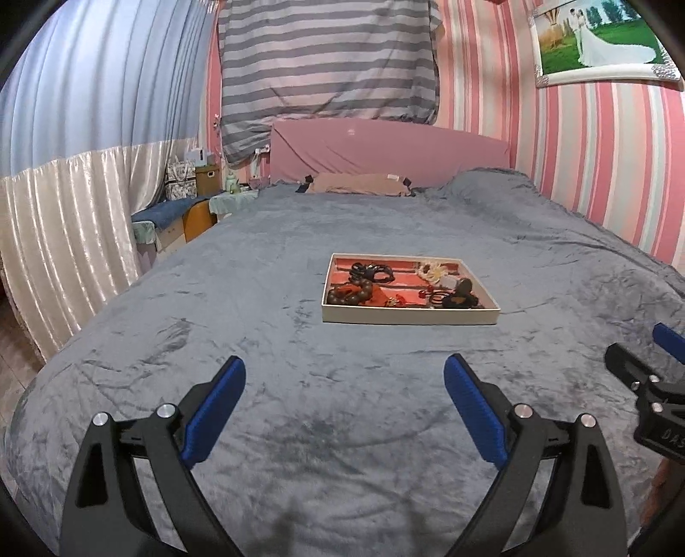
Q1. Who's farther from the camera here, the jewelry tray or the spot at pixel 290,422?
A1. the jewelry tray

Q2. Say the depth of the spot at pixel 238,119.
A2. 68.9 in

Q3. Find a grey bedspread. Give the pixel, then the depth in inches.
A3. 266,326, 17.1 in

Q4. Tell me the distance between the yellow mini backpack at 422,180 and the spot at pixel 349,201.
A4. I can't spot any yellow mini backpack.

